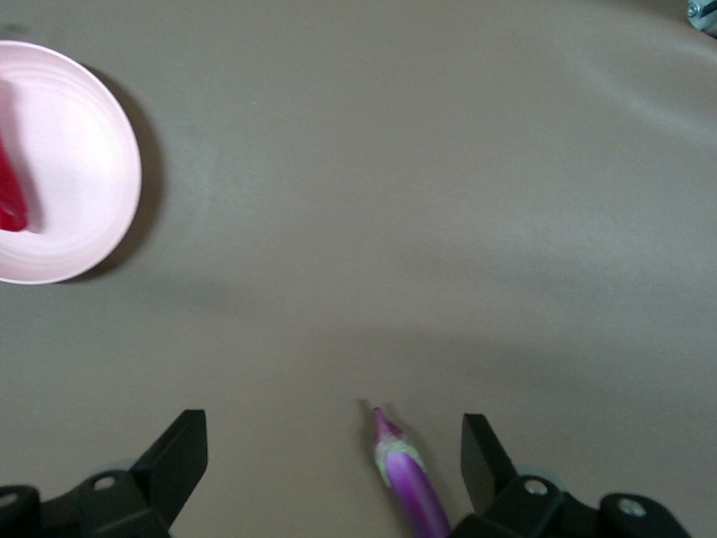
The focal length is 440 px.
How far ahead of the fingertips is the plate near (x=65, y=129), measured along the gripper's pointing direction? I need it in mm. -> 225 mm
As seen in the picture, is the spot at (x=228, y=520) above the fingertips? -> No
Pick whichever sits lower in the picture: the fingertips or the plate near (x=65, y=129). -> The fingertips
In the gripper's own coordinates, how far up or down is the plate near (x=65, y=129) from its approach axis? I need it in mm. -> Up 169 mm
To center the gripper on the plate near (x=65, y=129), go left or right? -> Left
